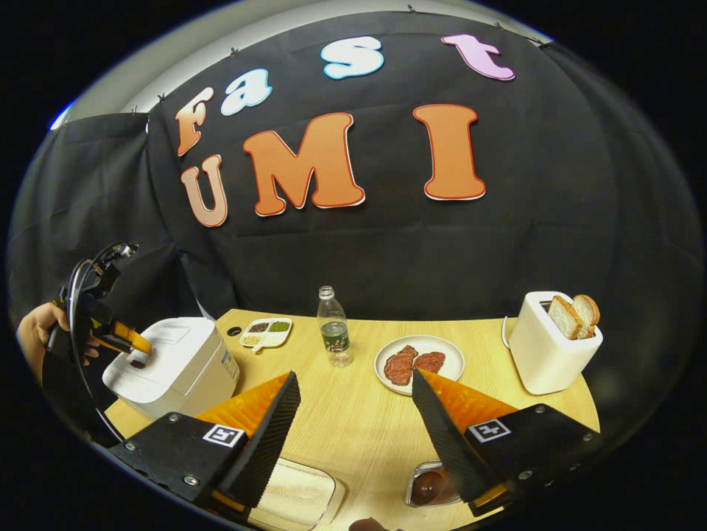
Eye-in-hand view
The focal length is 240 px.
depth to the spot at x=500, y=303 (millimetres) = 602
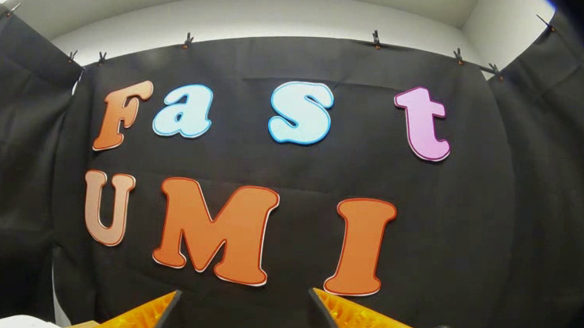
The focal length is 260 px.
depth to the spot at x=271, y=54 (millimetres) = 798
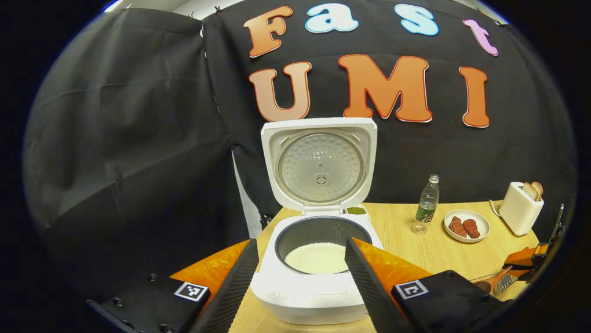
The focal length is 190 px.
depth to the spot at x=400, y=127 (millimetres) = 609
